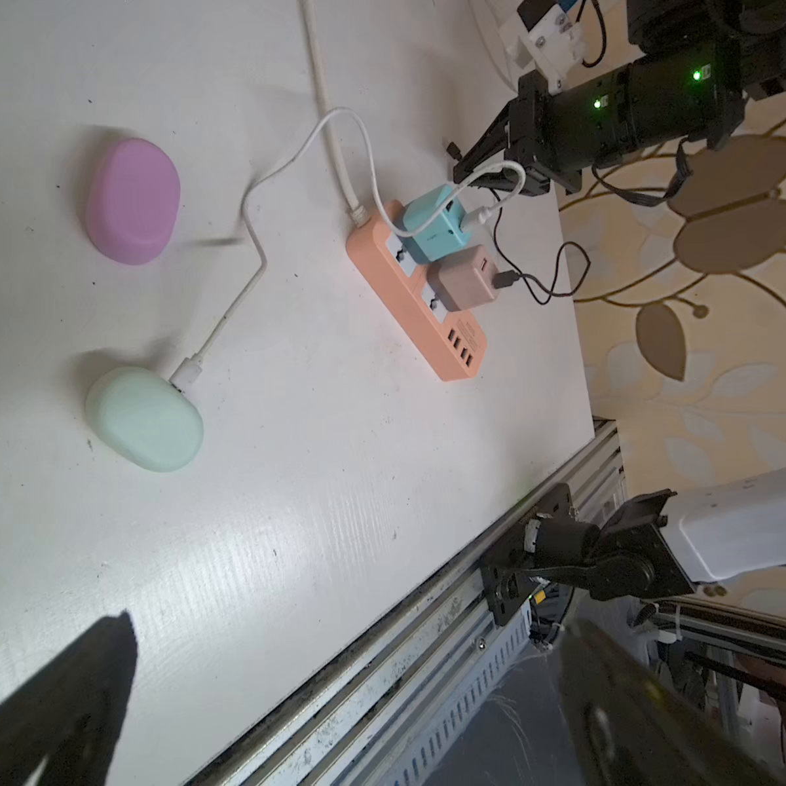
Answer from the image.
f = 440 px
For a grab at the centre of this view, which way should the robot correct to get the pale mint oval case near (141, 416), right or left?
Left.
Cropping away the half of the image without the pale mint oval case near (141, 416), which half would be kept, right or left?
Left.
